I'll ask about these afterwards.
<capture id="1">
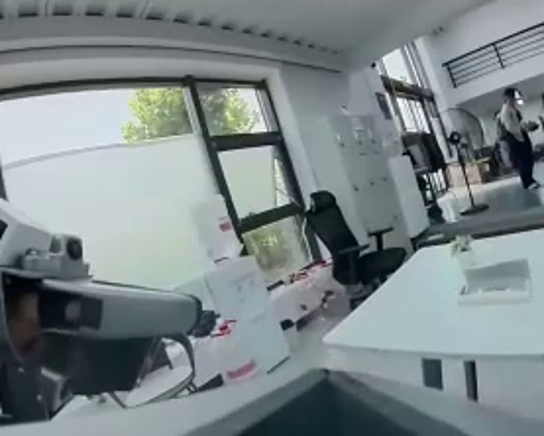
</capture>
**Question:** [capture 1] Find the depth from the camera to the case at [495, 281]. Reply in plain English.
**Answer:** The case at [495, 281] is at a depth of 0.54 meters.

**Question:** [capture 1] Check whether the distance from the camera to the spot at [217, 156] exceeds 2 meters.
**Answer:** Yes

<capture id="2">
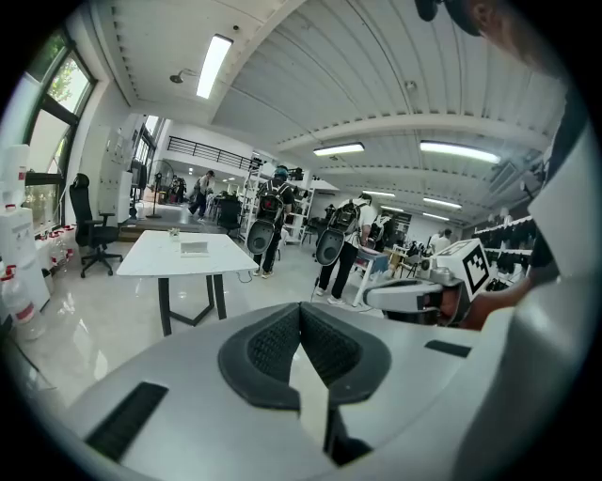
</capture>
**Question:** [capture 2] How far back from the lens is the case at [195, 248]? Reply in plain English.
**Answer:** Judging by eye, the case at [195, 248] is 0.74 meters from the camera.

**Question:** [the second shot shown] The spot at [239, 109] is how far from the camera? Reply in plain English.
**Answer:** The spot at [239, 109] sits 2.14 meters from the camera.

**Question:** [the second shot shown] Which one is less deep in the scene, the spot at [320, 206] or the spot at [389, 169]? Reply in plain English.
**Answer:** The spot at [320, 206] and the spot at [389, 169] differ in depth, and the closer of them is the spot at [389, 169].

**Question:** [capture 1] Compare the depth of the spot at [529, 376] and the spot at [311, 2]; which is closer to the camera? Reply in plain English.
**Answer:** Between the spot at [529, 376] and the spot at [311, 2], the one more in the foreground is the spot at [529, 376].

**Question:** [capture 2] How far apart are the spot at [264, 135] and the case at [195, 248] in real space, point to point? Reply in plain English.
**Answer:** Between the spot at [264, 135] and the case at [195, 248], the distance is 3.74 meters.

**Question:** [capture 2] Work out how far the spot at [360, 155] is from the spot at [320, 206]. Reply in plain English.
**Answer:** A string stretched from the spot at [360, 155] to the spot at [320, 206] would measure 2.88 meters.

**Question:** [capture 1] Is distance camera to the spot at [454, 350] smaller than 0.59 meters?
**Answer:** Yes

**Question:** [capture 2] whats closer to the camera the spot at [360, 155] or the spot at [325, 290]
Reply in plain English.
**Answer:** Comparing the spot at [360, 155] with the spot at [325, 290], the nearer to the camera is the spot at [325, 290].

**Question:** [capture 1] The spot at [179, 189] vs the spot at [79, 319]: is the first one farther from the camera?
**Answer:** Yes

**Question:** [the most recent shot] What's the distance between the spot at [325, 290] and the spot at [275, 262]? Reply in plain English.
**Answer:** The 3D distance between the spot at [325, 290] and the spot at [275, 262] comes to 1.24 meters.

